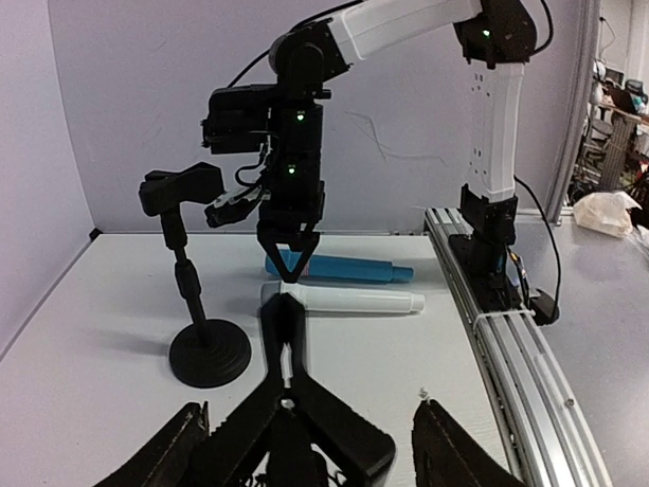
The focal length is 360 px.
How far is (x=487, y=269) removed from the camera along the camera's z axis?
0.542 metres

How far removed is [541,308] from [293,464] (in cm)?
54.8

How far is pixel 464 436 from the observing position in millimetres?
73

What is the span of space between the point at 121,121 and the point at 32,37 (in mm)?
262

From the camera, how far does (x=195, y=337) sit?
1.470 ft

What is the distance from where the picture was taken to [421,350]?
45.3 cm

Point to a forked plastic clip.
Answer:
(284, 332)

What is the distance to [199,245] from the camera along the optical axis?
26.26 inches

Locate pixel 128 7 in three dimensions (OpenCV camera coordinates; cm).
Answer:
(-35.4, -42.9, 49.1)

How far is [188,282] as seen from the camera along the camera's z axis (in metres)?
0.367

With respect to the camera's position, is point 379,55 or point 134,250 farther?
point 134,250

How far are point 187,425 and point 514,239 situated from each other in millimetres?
533

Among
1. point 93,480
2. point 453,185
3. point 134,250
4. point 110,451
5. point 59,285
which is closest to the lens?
point 93,480

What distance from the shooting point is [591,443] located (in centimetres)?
29.4

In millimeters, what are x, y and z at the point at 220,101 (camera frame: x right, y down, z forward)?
(-102, -140, 326)

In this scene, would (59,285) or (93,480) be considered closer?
(93,480)

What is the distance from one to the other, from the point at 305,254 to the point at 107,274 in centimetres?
42.2

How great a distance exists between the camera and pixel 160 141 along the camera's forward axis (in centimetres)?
63.5
